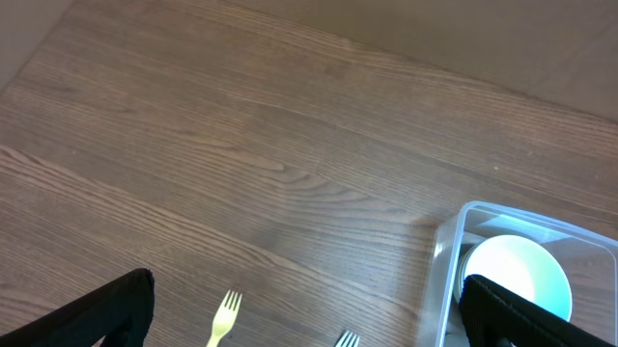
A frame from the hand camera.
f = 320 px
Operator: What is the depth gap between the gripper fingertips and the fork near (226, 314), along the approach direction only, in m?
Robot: About 0.207 m.
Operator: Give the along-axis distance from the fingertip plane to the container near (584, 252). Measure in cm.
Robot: 21.6 cm from the fingertips.
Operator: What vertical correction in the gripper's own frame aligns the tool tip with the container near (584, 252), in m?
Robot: The gripper should go 0.169 m down.
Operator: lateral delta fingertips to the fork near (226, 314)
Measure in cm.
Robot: 10.7 cm left, roughly.
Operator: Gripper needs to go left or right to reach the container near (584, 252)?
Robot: Right.
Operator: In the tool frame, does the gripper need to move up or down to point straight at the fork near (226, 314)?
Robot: Move the gripper down.
